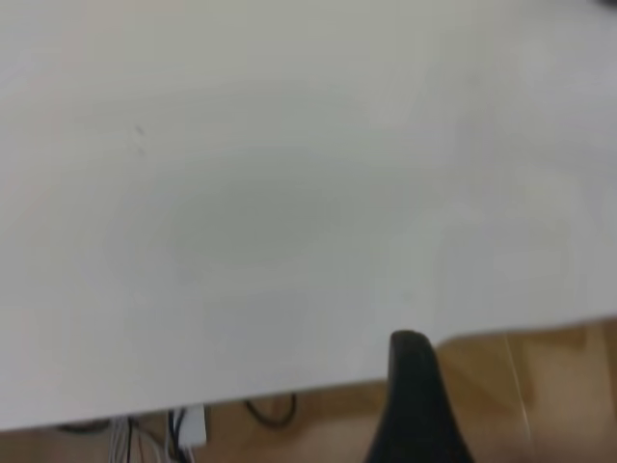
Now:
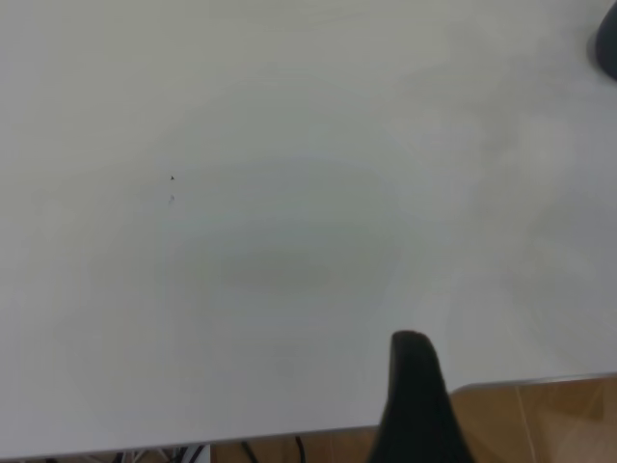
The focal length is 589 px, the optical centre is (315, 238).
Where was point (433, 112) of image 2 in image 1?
[419, 54]
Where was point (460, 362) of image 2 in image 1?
[451, 312]
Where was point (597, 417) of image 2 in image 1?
[580, 345]
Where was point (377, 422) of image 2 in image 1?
[371, 376]
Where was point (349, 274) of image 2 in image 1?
[338, 229]
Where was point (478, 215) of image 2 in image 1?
[468, 162]
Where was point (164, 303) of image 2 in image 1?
[150, 266]
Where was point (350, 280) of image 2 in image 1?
[339, 234]
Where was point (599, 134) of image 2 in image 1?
[590, 72]
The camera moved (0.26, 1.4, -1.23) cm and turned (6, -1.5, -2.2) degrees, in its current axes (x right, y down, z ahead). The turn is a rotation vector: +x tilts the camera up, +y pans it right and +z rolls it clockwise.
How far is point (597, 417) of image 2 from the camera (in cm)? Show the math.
In image 1: (580, 345)
Lens distortion: small
Without the rotation = (580, 345) rotated by (-6, 1.5, 2.2) degrees = (600, 423)
Disparity in y = 423 - 417 = 6 px, too small to triangulate
Depth by eye: about 142.5 cm
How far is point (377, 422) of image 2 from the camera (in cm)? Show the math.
In image 1: (371, 376)
Lens distortion: small
Without the rotation = (371, 376) rotated by (-6, 1.5, 2.2) degrees = (382, 446)
Disparity in y = 446 - 422 = 24 px
Pixels from centre = 446 - 238 = 208 px
Depth = (focal length * move down - pixels from centre * move ahead) / disparity = (589 * 1.4 - 208 * (-1.23)) / 24 = (824.6 - (-255.84)) / 24 = 1080.44 / 24 = 45.0 cm
